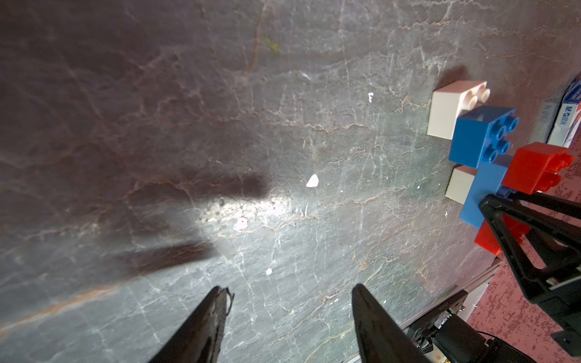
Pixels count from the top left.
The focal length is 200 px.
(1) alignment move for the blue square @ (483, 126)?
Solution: Right 12.9 cm / up 5.7 cm
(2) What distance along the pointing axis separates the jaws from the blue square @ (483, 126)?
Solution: 7.3 cm
